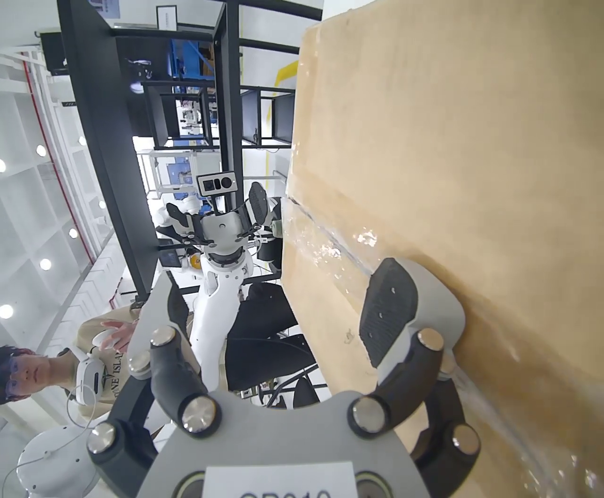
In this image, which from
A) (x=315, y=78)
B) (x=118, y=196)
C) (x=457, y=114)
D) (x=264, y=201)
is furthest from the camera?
(x=118, y=196)

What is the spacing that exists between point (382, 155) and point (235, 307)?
1.450 feet

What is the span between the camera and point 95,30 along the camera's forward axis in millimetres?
466

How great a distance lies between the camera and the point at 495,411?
0.077m

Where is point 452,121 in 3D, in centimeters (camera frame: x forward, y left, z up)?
(7.5, -5.4, 4.3)

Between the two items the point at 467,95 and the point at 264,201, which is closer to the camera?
the point at 467,95

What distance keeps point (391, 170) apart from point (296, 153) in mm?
100

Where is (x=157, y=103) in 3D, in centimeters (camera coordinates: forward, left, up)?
(125.5, 78.1, 81.0)

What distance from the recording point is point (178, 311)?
0.315ft

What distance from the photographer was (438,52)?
0.074 metres

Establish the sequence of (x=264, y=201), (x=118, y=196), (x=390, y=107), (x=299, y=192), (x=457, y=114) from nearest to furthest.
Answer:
(x=457, y=114)
(x=390, y=107)
(x=299, y=192)
(x=264, y=201)
(x=118, y=196)

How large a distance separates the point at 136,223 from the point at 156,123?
84.6 centimetres

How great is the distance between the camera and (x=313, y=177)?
0.554 ft

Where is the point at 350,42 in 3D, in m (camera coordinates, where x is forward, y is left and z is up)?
(0.110, -0.028, 0.103)

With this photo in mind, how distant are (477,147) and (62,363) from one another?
1187 millimetres

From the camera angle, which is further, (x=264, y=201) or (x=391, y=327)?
(x=264, y=201)

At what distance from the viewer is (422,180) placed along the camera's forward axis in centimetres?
9.1

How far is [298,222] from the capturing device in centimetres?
20.8

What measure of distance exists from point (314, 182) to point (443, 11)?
0.369 feet

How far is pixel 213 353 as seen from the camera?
0.495 m

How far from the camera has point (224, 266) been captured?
41.0 cm

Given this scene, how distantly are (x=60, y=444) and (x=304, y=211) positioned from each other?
56.4 cm

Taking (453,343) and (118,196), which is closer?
(453,343)
